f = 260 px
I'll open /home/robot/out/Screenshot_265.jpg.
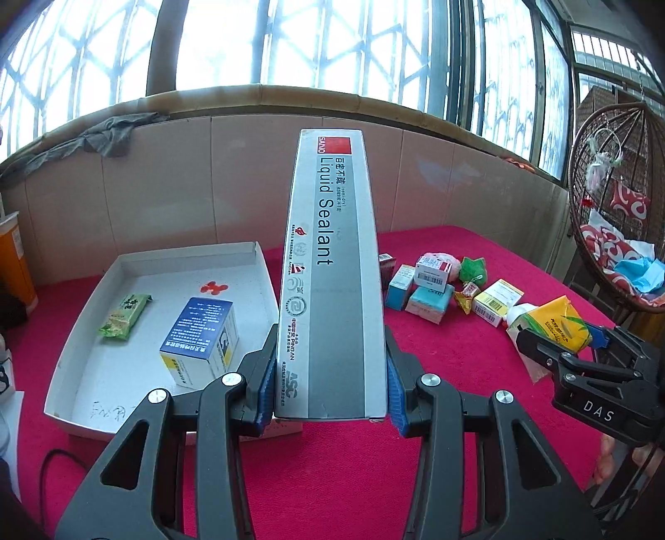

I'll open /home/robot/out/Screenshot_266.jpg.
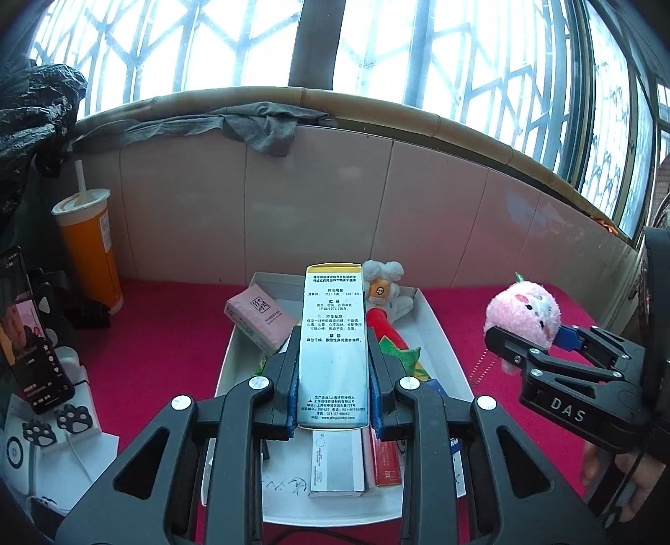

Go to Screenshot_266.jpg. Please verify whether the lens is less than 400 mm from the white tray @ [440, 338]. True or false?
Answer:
true
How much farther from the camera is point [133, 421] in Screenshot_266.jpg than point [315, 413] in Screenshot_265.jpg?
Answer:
85 mm
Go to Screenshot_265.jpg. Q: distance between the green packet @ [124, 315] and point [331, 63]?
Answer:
730 mm
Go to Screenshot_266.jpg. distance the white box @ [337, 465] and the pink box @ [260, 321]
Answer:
156 mm
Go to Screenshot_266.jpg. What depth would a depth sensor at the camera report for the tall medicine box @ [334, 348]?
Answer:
89 mm
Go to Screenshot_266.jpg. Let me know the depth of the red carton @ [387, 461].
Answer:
151 mm
